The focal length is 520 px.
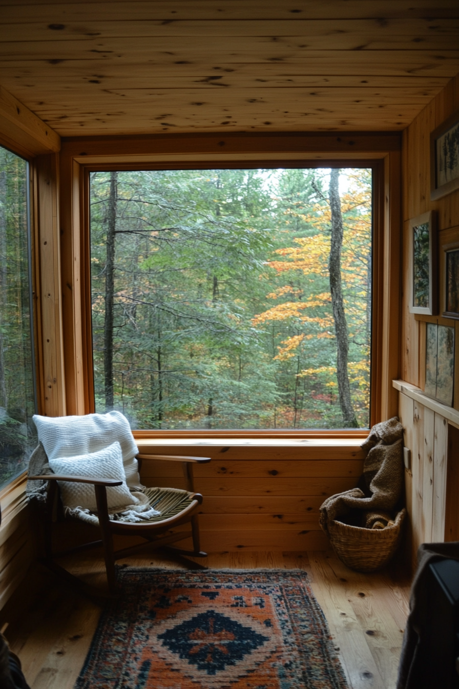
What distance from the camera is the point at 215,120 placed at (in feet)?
9.14

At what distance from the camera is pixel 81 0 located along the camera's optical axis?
1726 millimetres

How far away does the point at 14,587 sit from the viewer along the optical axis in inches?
99.1

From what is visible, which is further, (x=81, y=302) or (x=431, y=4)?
(x=81, y=302)

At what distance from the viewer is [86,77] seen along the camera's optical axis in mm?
2234

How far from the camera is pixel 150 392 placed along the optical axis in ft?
10.7

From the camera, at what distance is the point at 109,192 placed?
323 cm

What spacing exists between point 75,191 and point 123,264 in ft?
1.66

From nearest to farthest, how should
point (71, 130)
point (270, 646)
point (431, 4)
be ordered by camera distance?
point (431, 4)
point (270, 646)
point (71, 130)

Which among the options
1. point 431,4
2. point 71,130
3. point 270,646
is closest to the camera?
point 431,4

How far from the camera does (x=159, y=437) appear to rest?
10.7ft

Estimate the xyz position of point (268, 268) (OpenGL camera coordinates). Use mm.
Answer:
(237, 463, -3182)

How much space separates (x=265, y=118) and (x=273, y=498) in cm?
214

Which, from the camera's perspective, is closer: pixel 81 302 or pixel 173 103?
pixel 173 103

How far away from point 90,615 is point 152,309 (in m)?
1.70

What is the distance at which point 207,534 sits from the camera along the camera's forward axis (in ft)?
10.1

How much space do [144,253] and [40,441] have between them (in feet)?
4.15

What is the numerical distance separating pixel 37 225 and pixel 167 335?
99 cm

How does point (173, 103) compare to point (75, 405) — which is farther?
point (75, 405)

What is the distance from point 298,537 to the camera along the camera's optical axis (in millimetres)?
3090

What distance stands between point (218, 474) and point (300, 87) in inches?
82.9

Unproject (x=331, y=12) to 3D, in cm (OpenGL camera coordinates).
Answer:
(35, 115, -179)

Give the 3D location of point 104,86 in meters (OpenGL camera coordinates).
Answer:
(-0.56, 1.15, -2.33)
